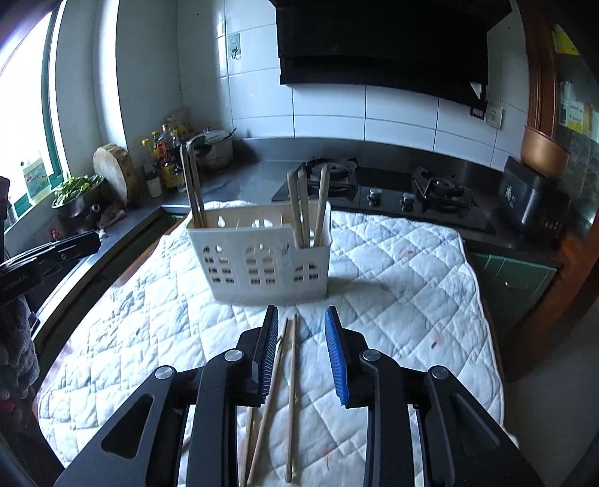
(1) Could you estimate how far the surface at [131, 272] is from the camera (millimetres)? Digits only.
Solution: 445
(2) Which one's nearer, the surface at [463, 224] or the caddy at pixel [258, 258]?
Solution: caddy at pixel [258, 258]
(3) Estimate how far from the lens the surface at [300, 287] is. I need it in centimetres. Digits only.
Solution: 34.8
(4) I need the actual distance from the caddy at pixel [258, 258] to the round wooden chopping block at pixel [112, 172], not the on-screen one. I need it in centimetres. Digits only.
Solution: 85.7
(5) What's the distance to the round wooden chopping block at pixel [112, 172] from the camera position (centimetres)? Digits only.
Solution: 66.1
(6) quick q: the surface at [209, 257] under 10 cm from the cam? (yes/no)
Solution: no
